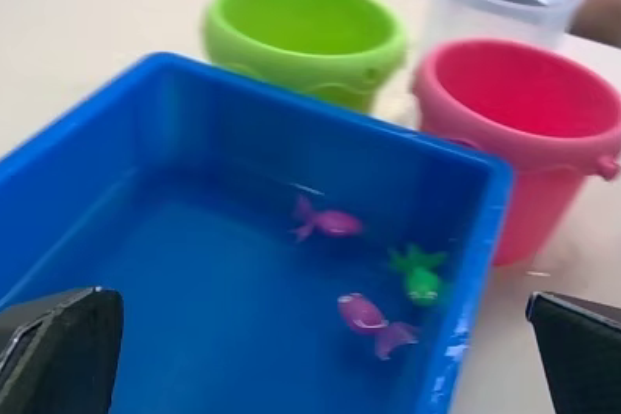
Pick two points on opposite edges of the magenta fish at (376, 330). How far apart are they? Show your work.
Real size ≈ 3.3 cm
Opposite edges: (339, 306), (400, 345)
Size in pixels = √((400 − 339)² + (345 − 306)²) = 72 px
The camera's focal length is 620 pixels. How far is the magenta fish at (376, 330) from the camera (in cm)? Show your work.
Depth = focal length × real size / size in pixels = 620 × 3.3 / 72 = 28.4 cm
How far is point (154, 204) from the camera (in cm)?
32.8
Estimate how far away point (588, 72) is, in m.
0.337
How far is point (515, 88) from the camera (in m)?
0.360
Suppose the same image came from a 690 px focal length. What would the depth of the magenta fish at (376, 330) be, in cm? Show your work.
Depth = focal length × real size / size in pixels = 690 × 3.3 / 72 = 31.6 cm
